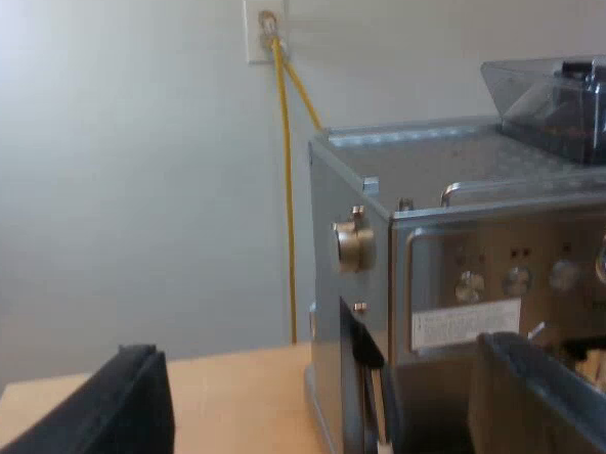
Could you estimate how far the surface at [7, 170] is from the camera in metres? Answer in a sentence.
The surface at [7, 170] sits 1.19 metres from the camera.
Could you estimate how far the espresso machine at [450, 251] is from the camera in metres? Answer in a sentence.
The espresso machine at [450, 251] sits 0.36 metres from the camera.
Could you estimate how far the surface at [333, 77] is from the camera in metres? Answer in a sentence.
The surface at [333, 77] sits 1.26 metres from the camera.
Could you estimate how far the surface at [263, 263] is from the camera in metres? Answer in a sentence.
The surface at [263, 263] sits 1.33 metres from the camera.
